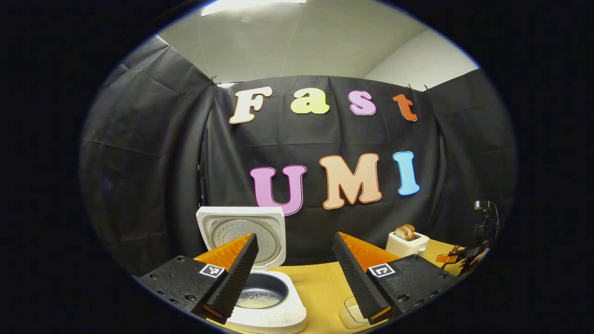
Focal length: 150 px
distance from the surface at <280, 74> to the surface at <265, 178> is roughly 65.1 inches
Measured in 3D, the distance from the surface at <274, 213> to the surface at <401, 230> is 21.3 inches.
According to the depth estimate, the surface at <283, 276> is 12.7 inches from the camera.
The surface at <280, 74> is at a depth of 61.6 inches.
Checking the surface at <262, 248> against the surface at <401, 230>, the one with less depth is the surface at <262, 248>.
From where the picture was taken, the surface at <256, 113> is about 33.0 inches away.
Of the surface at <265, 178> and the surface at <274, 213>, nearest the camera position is the surface at <274, 213>.
